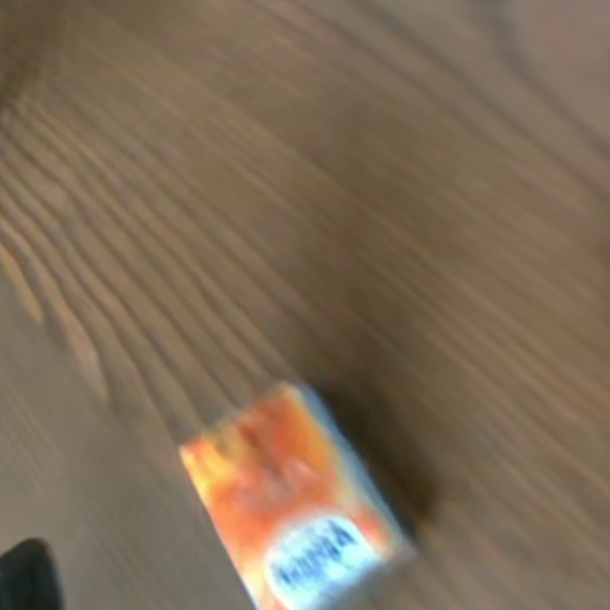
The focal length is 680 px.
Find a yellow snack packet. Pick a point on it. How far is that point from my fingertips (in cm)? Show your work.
Where the fingertips would meet: pixel (327, 588), depth ≈ 9.5 cm
Yellow snack packet: pixel (300, 516), depth ≈ 22.4 cm
Forward = object depth - fingertip depth = 22.4 - 9.5 = 12.9 cm
Right of the fingertips ≈ -0.9 cm
Down from the fingertips ≈ 2.4 cm
Distance = sqrt(forward^2 + right^2 + down^2) = sqrt(12.9^2 + (-0.9)^2 + 2.4^2) = 13.2 cm
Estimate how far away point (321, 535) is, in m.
0.22
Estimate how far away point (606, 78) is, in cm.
26.5
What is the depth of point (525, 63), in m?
0.28
